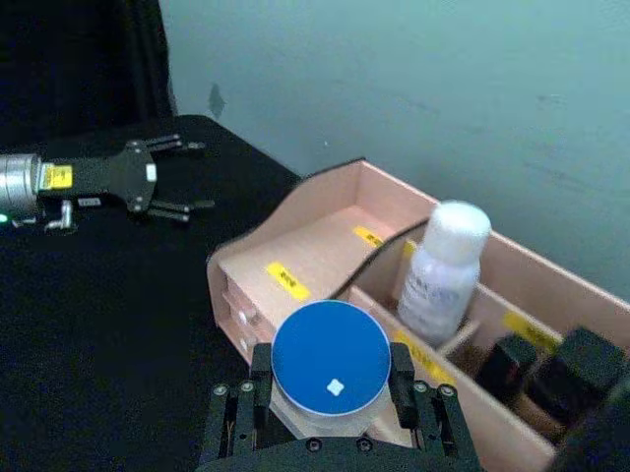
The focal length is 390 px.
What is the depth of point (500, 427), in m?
0.226
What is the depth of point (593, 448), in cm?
31.2
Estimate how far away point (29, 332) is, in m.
0.375
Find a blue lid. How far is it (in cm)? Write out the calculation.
Pixel: (331, 359)
Endpoints: (272, 357), (390, 357)
Size in the image = 390 − 272 = 118 px
Actual size ≈ 4.6 cm
Distance = focal length × actual size / size in the image = 390 × 4.6 / 118 = 15.2 cm
